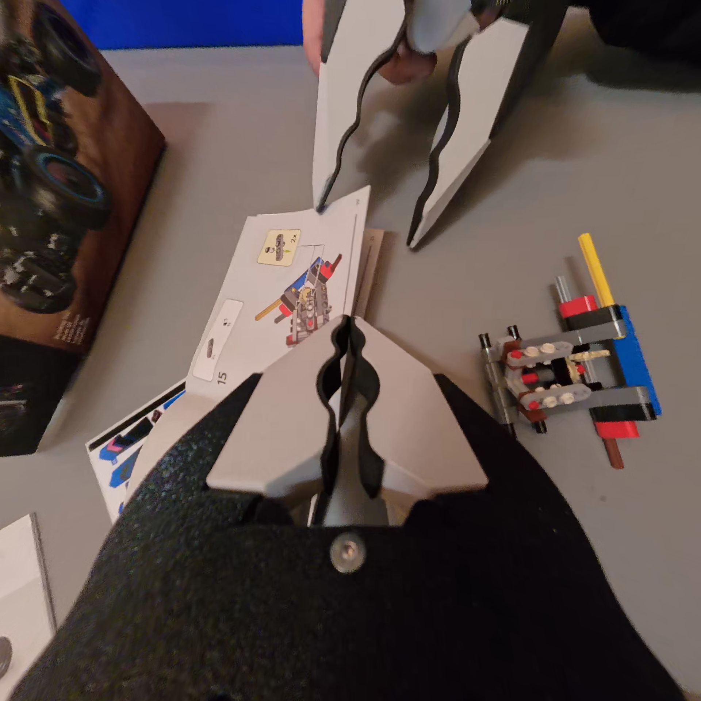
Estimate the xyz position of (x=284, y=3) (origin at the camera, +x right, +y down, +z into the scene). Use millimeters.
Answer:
(-52, -276, 234)

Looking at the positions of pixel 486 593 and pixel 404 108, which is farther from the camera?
pixel 404 108

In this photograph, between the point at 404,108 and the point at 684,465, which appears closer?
the point at 684,465

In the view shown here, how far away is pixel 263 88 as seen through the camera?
0.253m

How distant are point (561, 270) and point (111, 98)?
1.038ft

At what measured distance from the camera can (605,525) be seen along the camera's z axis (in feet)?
0.474

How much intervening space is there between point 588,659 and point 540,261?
0.194 m

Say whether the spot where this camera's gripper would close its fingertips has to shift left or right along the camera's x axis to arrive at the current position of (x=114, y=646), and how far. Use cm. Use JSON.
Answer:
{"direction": "left", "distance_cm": 3.2}

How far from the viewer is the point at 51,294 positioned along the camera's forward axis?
0.586ft

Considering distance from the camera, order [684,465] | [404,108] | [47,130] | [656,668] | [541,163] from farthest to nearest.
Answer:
[404,108] → [541,163] → [47,130] → [684,465] → [656,668]

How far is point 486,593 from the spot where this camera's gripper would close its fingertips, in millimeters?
121

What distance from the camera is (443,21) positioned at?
15.6 centimetres

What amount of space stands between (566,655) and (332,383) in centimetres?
8.0

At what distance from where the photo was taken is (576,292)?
0.575 ft

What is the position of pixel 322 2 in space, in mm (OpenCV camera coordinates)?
(-14, -177, 149)

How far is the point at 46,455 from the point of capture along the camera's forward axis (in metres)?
0.191

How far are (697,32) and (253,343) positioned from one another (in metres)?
0.317

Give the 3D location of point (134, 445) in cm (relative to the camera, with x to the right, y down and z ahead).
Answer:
(-13.6, 6.0, 18.5)

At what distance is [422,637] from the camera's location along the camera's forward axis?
0.135 ft

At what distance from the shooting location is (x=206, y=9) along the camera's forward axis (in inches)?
9.71

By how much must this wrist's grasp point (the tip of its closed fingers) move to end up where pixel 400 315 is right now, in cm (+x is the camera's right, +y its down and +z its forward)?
(3.2, -0.7, 3.3)

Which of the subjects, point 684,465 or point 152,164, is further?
point 152,164

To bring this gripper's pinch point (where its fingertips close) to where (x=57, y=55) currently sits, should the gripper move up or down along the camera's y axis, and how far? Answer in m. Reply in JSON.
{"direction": "up", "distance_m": 0.153}

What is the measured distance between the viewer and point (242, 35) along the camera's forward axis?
0.262 meters

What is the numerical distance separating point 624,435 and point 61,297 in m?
0.325

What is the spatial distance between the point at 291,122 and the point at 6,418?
280 mm

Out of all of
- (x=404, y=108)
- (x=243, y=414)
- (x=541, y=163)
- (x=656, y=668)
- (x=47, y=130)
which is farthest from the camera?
(x=404, y=108)
